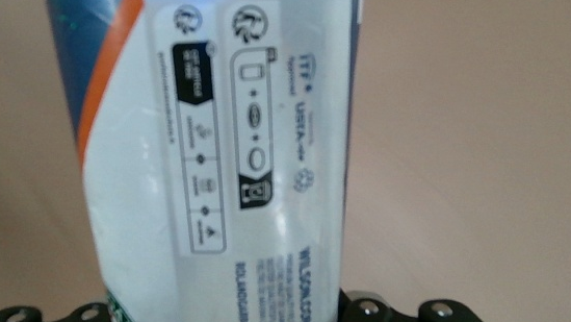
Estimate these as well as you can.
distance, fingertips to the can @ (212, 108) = 106 millimeters
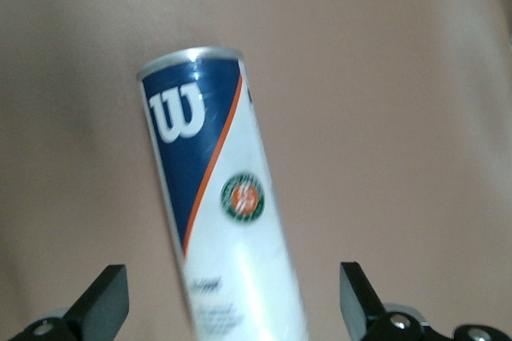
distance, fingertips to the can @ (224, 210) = 38 millimeters
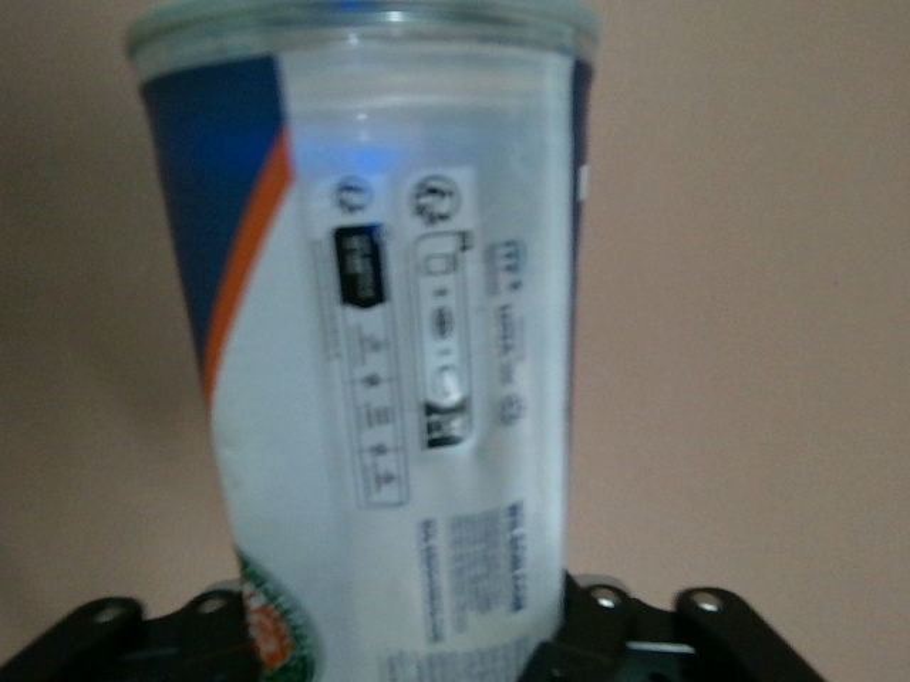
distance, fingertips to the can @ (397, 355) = 104 millimeters
